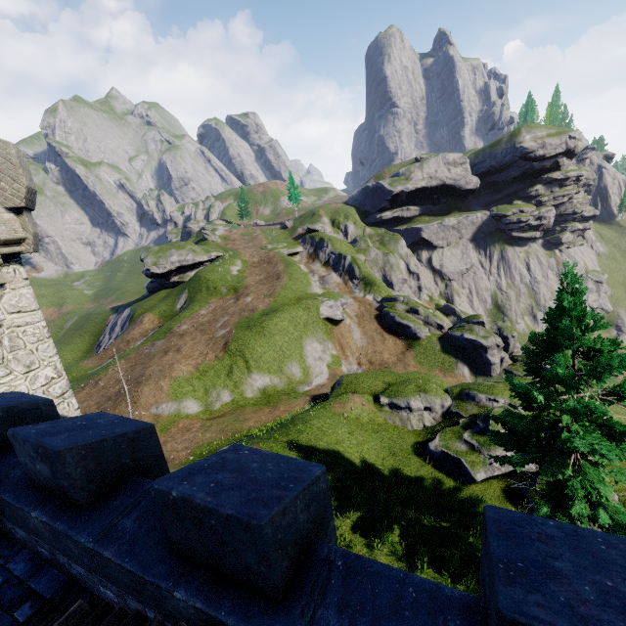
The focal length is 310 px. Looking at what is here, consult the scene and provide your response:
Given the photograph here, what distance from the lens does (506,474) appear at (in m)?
17.7

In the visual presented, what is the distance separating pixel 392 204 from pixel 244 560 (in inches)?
2821

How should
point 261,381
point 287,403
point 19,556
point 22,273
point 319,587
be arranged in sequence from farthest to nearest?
point 261,381
point 287,403
point 22,273
point 19,556
point 319,587

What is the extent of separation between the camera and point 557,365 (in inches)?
460

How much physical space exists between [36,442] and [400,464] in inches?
743

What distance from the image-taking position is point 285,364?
107ft

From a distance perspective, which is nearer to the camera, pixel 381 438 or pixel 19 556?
pixel 19 556

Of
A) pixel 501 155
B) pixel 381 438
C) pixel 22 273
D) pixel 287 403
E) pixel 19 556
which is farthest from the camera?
pixel 501 155

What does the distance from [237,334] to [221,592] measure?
31.1 meters

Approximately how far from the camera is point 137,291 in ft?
240

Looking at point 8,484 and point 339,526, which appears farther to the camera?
point 339,526

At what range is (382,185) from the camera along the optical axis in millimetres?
67000

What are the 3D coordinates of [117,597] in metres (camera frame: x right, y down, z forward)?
(-2.35, 3.43, 3.78)

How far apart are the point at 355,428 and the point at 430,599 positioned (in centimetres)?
1931

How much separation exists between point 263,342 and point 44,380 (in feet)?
73.4

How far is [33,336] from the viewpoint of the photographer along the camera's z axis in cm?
1038

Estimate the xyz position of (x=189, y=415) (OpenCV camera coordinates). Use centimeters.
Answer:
(-1061, 877, 2684)

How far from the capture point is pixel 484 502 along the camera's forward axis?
16188 mm

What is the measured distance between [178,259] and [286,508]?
56988 millimetres

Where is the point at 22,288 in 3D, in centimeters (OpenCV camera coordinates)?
(-940, -81, 1014)

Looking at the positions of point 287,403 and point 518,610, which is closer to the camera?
point 518,610

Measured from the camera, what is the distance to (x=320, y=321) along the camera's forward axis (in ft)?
120

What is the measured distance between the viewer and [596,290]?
217ft
